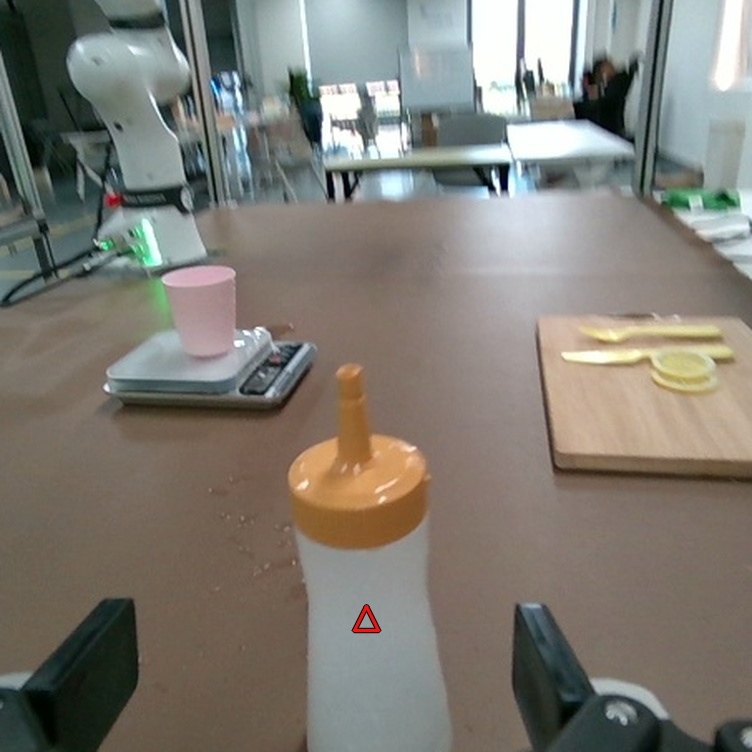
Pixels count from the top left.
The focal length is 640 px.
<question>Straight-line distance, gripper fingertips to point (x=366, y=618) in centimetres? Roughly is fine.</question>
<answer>Point (x=366, y=618) is located 9 centimetres from the end effector's fingertips.</answer>
